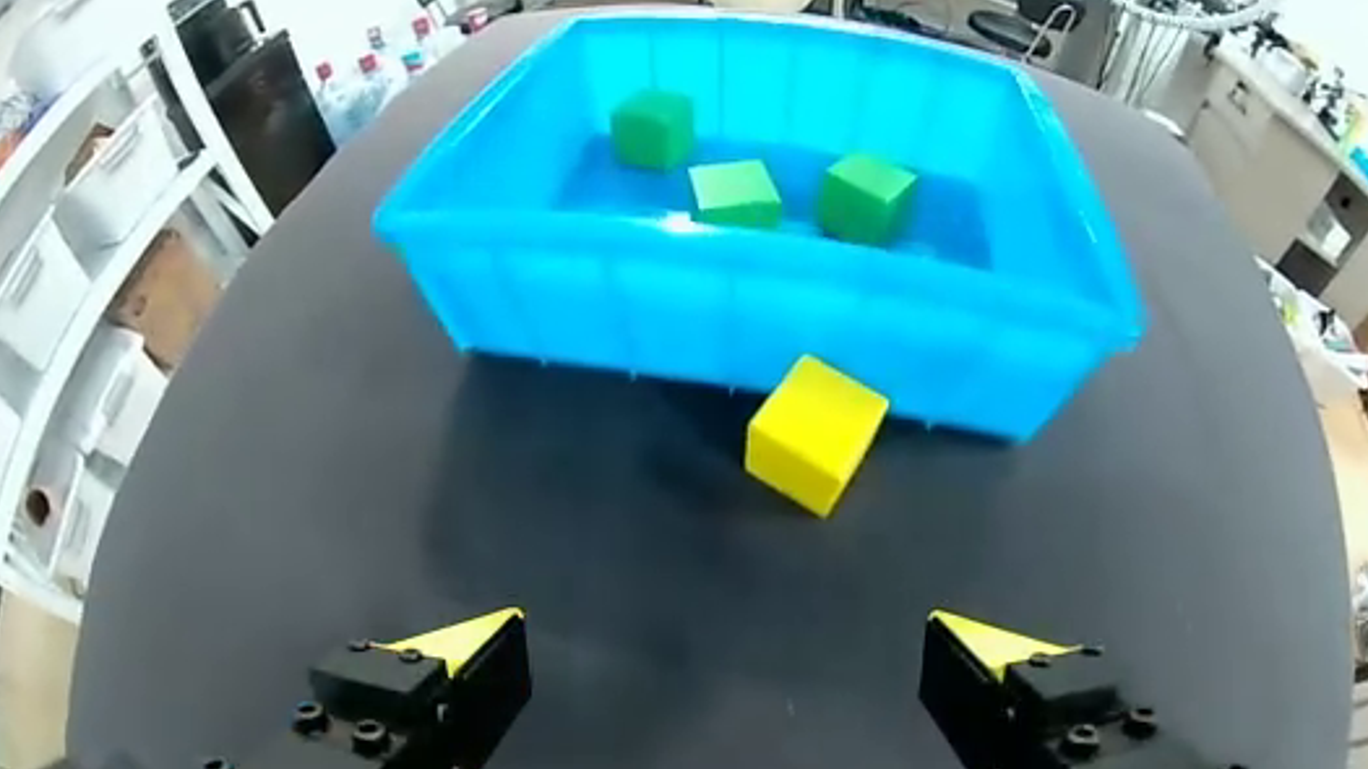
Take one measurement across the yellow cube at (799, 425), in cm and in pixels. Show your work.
Real size ≈ 3.1 cm
Edge pixels: (765, 404), (860, 463)
Apparent size = √((860 - 765)² + (463 - 404)²) = 112 px
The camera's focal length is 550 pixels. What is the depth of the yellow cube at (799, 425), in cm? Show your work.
Depth = focal length × real size / apparent size = 550 × 3.1 / 112 = 15.2 cm
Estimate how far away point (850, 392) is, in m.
0.154
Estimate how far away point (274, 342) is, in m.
0.205
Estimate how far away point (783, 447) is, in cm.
14.8
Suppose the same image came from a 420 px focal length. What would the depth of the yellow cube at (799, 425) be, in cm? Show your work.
Depth = focal length × real size / apparent size = 420 × 3.1 / 112 = 11.6 cm
